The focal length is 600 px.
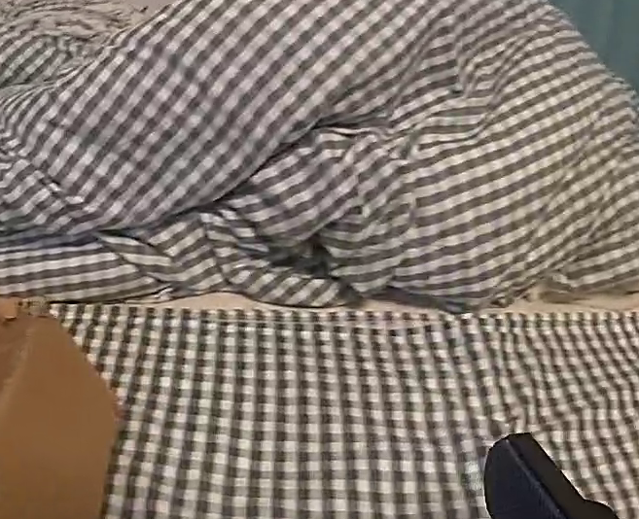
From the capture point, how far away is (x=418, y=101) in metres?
0.618

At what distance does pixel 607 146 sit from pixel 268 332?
0.437 m

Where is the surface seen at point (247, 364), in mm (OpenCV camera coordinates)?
(-66, 98, 547)

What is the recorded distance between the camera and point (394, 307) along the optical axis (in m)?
0.643

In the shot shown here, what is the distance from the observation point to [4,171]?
0.522m

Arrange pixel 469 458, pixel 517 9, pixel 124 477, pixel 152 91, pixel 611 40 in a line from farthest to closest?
pixel 611 40 → pixel 517 9 → pixel 152 91 → pixel 469 458 → pixel 124 477

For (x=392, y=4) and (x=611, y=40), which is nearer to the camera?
(x=392, y=4)

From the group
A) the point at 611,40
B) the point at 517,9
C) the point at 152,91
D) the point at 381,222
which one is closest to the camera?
the point at 152,91

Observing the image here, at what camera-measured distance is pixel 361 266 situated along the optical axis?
0.595m

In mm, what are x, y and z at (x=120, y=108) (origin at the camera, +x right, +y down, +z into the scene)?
(-179, -139, 514)

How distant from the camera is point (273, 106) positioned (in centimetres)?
53.5

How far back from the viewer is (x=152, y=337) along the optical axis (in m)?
0.566

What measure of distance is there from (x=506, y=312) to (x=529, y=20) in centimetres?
34.9

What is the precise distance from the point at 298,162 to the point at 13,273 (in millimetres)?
315

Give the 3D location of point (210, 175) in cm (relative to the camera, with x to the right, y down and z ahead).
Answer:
(-10.3, -8.1, 56.3)

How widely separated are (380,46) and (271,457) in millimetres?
384

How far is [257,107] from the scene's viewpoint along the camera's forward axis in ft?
1.740

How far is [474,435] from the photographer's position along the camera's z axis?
0.489 meters

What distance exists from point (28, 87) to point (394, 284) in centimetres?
43.3

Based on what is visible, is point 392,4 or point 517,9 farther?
point 517,9

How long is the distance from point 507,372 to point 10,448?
44.4 cm

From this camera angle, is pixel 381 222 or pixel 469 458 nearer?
pixel 469 458

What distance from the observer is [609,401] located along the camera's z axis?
1.707 feet
